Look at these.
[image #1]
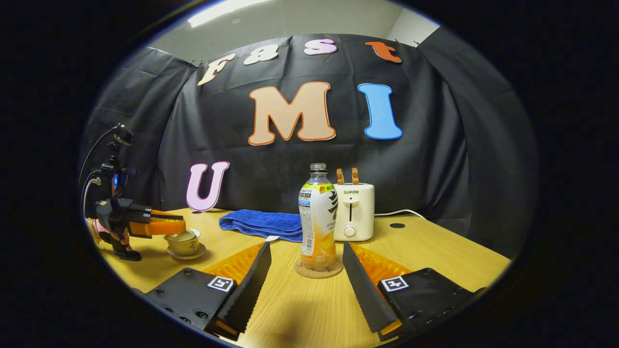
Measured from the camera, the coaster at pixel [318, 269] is 19.1cm away.
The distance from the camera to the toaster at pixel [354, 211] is 28.8cm.
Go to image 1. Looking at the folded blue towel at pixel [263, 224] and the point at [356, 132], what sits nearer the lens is the folded blue towel at pixel [263, 224].
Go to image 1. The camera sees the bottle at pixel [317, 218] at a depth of 18.3cm.
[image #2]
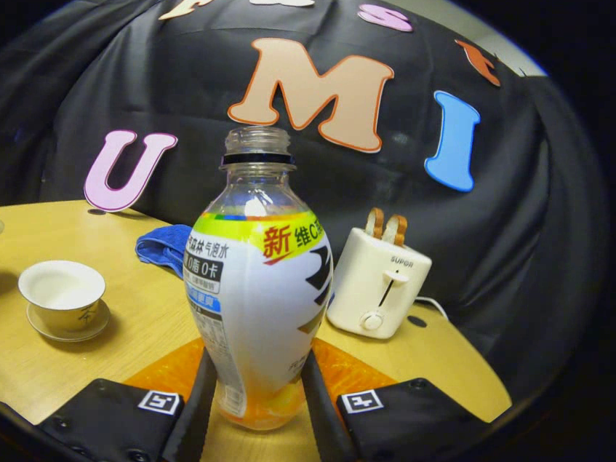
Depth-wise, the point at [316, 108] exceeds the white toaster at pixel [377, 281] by 11.6cm.
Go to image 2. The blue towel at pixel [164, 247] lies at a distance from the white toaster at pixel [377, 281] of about 33.6cm.
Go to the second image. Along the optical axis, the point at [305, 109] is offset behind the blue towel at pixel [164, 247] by 8.4cm.
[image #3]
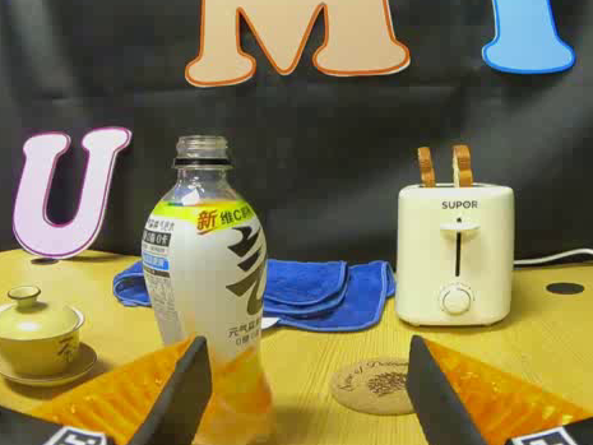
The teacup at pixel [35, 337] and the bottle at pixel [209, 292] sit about 18.0cm from each other.
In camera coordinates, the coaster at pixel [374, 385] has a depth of 28.7cm.
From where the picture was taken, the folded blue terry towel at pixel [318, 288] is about 50.5cm away.
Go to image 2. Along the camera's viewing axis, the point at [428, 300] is 52.8cm out.
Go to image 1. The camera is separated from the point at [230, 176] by 60.5cm.
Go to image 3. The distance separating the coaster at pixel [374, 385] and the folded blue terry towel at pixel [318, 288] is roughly 22.6cm.
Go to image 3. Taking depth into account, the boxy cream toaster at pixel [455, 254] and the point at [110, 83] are 61.5cm apart.
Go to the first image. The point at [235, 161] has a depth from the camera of 59.7cm.
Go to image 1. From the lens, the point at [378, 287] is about 6.2cm away.
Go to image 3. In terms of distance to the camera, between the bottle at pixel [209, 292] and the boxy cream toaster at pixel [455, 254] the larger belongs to the boxy cream toaster.
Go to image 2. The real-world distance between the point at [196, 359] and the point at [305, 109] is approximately 48.2cm.
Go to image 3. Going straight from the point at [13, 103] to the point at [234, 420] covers 73.1cm.
